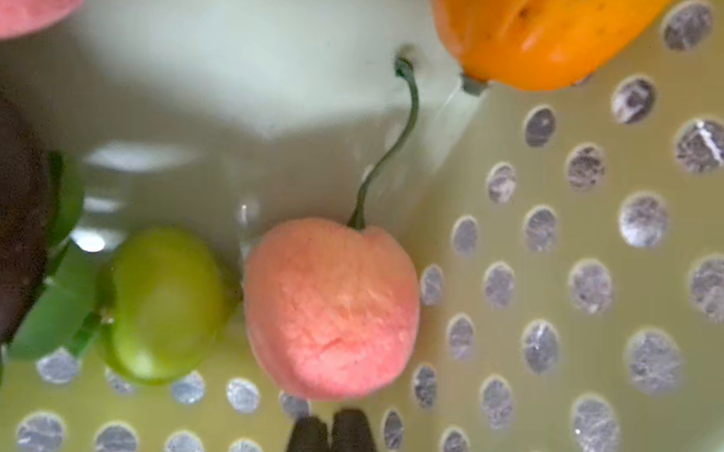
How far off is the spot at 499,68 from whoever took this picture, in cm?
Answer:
Estimated at 9.3 cm.
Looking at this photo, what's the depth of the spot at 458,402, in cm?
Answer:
Looks like 12.9 cm.
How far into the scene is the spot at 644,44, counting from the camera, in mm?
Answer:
Roughly 106 mm.
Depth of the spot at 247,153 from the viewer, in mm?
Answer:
The camera is 128 mm from the spot at 247,153.
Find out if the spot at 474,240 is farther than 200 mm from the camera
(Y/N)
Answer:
N
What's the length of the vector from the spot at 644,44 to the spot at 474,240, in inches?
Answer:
Around 2.1 in, point to point.
